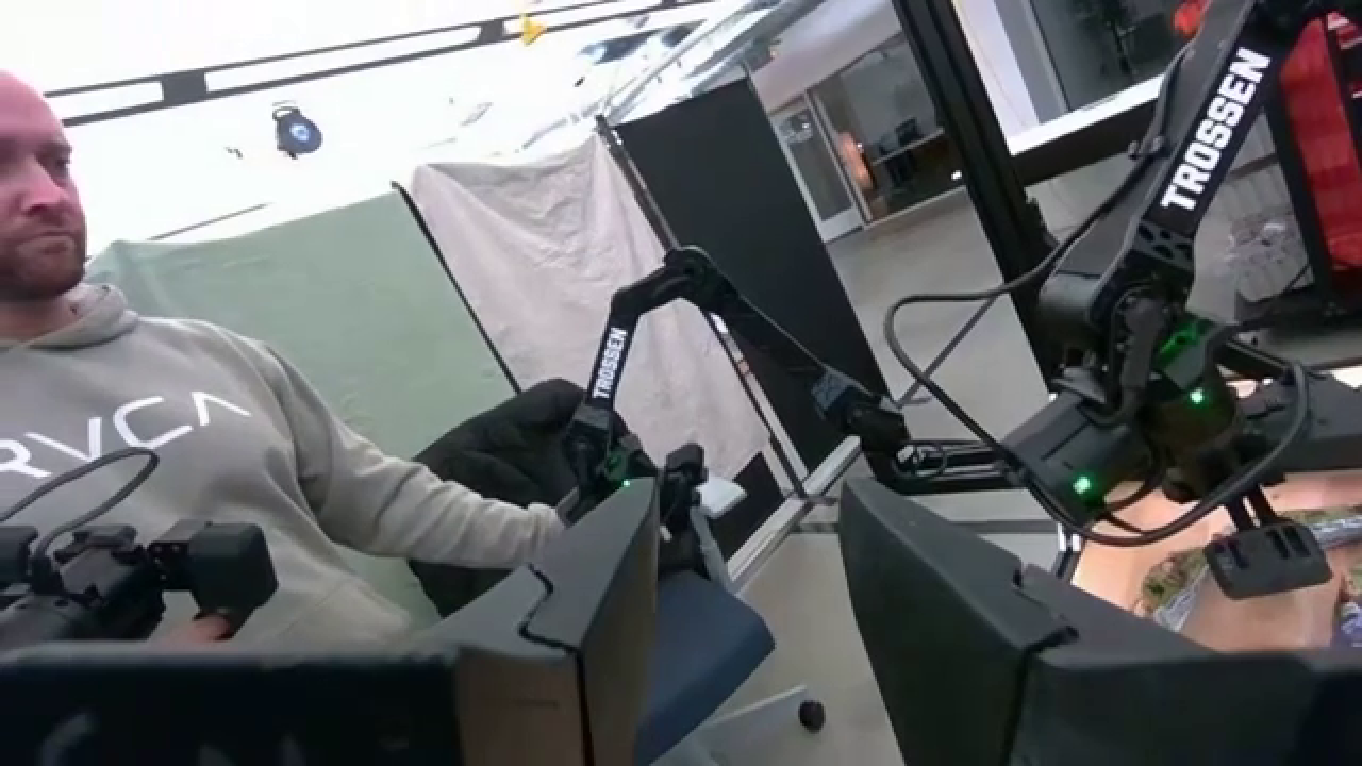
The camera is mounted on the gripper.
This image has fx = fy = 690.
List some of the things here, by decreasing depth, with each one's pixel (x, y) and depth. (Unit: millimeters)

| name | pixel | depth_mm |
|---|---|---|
| black fabric panel | [713, 164] | 2939 |
| black fabric panel | [741, 522] | 2764 |
| round black light | [294, 132] | 2410 |
| white fabric backdrop | [539, 250] | 2380 |
| green fabric backdrop | [356, 298] | 1883 |
| black jacket | [511, 452] | 1611 |
| blue office chair | [709, 641] | 1437 |

